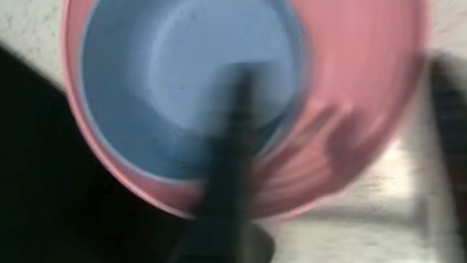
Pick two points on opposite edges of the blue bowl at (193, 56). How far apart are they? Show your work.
Physical size ≈ 11.1 cm
Opposite edges: (82, 101), (295, 16)
Apparent size = √((295 − 82)² + (101 − 16)²) = 229 px
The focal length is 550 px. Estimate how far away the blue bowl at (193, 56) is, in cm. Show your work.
Distance = focal length × physical size / apparent size = 550 × 11.1 / 229 = 26.7 cm
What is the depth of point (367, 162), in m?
0.251
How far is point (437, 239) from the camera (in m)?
0.266
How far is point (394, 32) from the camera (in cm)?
25.3
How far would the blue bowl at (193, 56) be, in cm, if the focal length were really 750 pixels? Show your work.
Distance = focal length × physical size / apparent size = 750 × 11.1 / 229 = 36.4 cm
